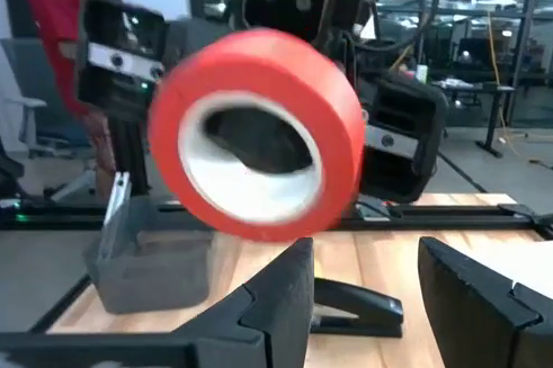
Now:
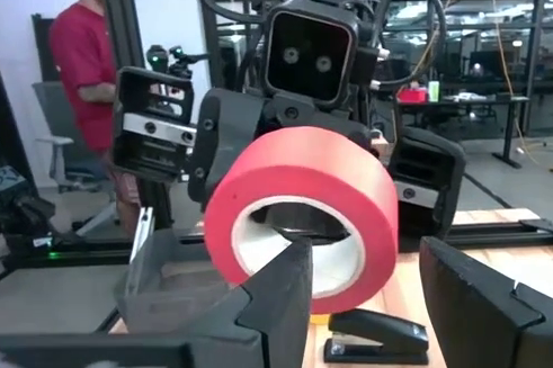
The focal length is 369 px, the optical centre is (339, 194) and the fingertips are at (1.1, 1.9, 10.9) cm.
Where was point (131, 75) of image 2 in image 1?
[96, 4]
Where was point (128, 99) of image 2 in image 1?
[95, 31]
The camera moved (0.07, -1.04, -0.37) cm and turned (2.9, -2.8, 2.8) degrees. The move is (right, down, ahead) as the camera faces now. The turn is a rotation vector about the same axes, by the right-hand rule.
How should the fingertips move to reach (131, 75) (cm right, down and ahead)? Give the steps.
Match in image 1: (96, 4)
Lens distortion: small, but there's too little parallax to triangulate reliably
Depth by eye ≈ 18.8 cm
Right of the camera ≈ -10.8 cm
Down from the camera ≈ -6.1 cm
From the fingertips = (right, down, depth) - fingertips = (-10.8, -6.1, 18.8) - (1.1, 1.9, 10.9) = (-11.9, -8.0, 7.9) cm
Between the fingers? no
